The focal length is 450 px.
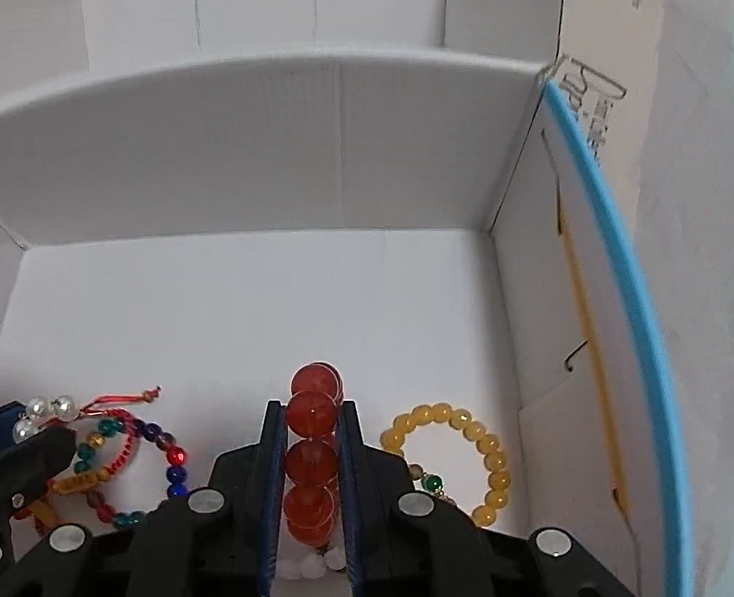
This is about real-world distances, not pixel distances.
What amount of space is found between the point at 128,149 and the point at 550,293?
0.714ft

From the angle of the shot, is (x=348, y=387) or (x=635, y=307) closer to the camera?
(x=635, y=307)

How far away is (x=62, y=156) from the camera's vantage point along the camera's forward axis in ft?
0.637

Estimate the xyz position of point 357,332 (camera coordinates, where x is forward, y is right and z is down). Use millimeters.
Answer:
(241, -5, 18)

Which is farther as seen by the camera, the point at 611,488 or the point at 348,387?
the point at 348,387

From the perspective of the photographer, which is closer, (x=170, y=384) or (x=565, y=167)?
(x=565, y=167)

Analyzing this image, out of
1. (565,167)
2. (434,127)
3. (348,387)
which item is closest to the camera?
(565,167)

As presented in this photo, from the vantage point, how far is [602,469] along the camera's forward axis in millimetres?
138

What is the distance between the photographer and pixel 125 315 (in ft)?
0.785

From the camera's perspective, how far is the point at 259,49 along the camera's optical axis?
0.170 m

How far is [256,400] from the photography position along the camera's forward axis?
221 mm

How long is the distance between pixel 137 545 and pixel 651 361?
0.139 metres

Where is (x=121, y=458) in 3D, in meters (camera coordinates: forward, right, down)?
(0.195, -0.124, 0.083)

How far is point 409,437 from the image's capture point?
0.215m

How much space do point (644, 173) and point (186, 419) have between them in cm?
39.2

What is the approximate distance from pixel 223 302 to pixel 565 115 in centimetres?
20.0

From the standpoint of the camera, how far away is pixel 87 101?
0.554 feet

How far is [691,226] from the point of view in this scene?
0.301 metres

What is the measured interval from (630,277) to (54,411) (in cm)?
21.7

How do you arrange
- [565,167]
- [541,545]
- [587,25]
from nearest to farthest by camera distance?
[541,545], [565,167], [587,25]

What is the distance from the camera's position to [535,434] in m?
0.203

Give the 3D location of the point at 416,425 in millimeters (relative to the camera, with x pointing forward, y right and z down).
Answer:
(216, 25, 62)

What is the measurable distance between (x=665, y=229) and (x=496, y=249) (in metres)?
0.162
